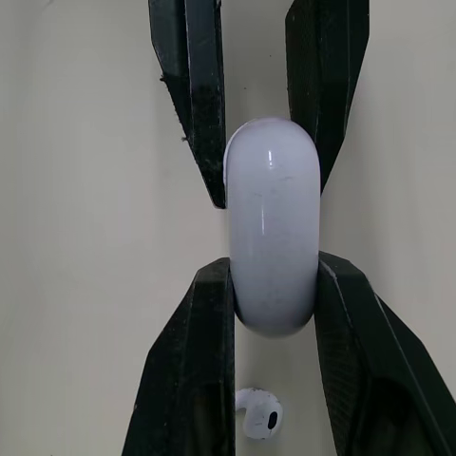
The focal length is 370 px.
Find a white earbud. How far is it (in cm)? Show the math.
Pixel: (263, 408)
Edges: (245, 414), (282, 414)
Size in the image = 282 - 245 = 37 px
Real size ≈ 1.4 cm
Distance = focal length · real size / size in the image = 370 · 1.4 / 37 = 14.0 cm
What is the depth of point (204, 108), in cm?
8.8
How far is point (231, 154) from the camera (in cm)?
8.2
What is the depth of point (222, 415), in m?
0.062
